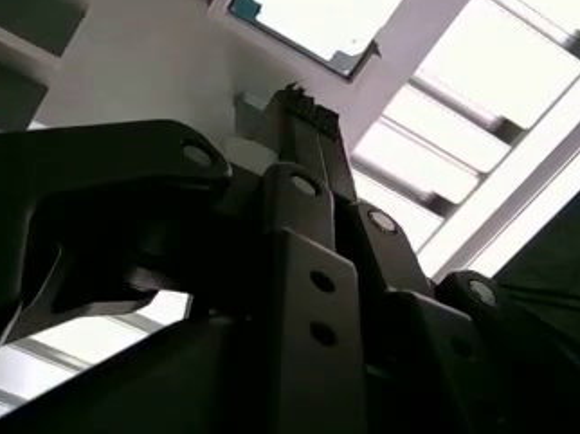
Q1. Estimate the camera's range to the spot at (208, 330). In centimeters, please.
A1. About 8.9 centimeters from the camera.

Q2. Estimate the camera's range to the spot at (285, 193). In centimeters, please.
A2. About 11.9 centimeters from the camera.

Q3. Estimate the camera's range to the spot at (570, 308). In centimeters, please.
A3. About 135.1 centimeters from the camera.

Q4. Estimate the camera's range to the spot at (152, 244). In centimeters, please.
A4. About 11.2 centimeters from the camera.

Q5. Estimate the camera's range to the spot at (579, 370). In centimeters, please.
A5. About 11.5 centimeters from the camera.

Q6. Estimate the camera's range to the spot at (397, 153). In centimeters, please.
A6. About 27.9 centimeters from the camera.

